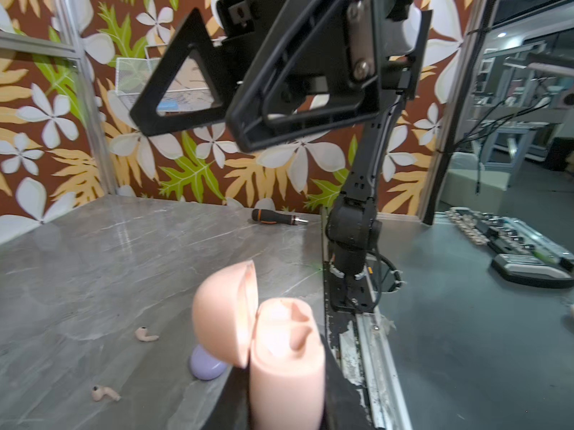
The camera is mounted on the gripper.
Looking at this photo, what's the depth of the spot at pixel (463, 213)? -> 28.1 in
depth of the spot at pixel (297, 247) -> 22.5 in
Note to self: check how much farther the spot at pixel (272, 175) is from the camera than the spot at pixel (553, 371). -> 16.3 in
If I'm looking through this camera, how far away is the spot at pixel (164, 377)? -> 11.9 in
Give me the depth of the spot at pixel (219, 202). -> 32.2 in
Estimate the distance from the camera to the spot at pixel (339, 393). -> 2.8 in
